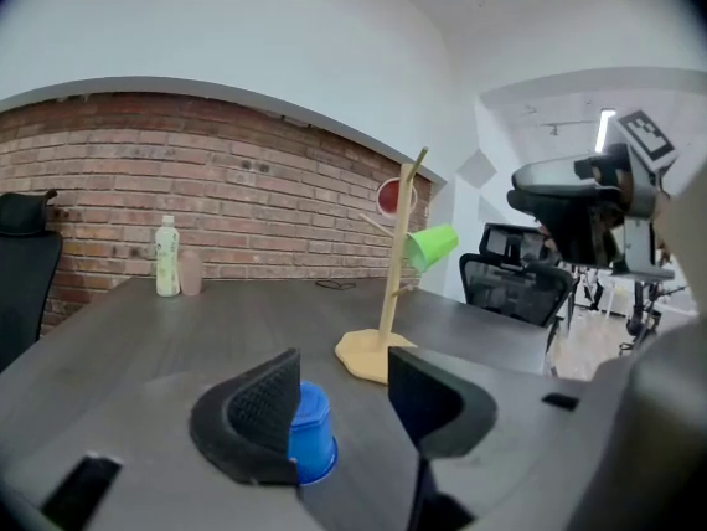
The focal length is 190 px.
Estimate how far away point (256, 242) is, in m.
0.699
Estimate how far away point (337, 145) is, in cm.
82.7
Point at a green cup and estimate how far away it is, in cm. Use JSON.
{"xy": [426, 247], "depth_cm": 27.6}
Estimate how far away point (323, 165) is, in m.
0.804
